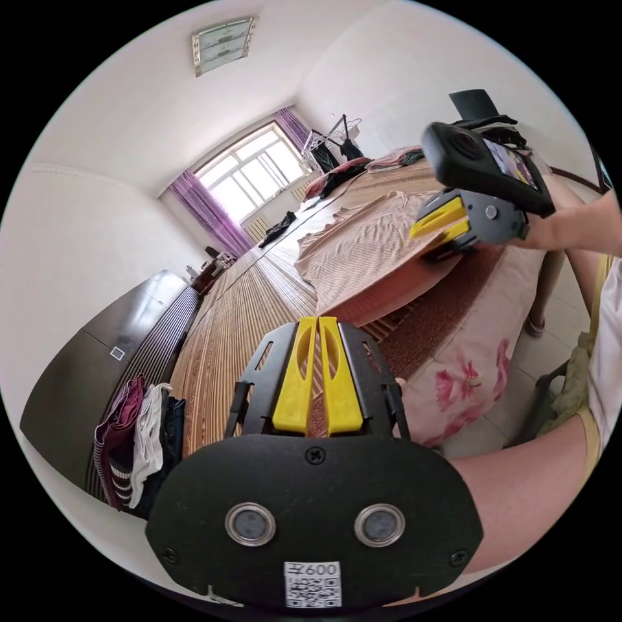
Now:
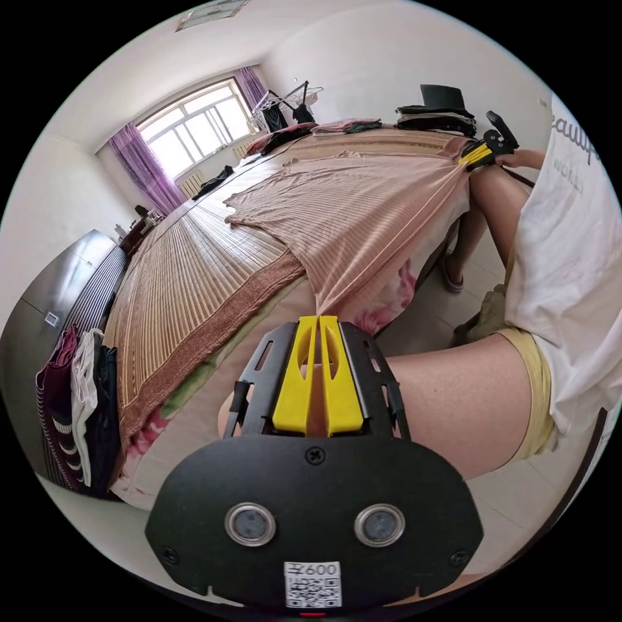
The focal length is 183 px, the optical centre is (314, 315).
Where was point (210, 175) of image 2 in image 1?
[274, 219]
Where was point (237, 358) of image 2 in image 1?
hidden
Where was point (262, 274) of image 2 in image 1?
hidden
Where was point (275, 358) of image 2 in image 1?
moved
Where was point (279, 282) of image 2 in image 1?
hidden
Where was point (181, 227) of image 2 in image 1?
[250, 280]
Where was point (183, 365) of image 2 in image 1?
hidden
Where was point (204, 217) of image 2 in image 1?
[273, 273]
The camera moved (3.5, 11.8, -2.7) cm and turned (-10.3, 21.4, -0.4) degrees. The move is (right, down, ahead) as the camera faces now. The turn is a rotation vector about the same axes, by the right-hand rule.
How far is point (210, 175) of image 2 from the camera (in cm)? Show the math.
In image 1: (274, 219)
Lens distortion: too large to triangulate
Depth by eye: about 317.0 cm
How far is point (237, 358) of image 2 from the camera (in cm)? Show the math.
In image 1: hidden, so can't triangulate
Depth by eye: about 24.9 cm
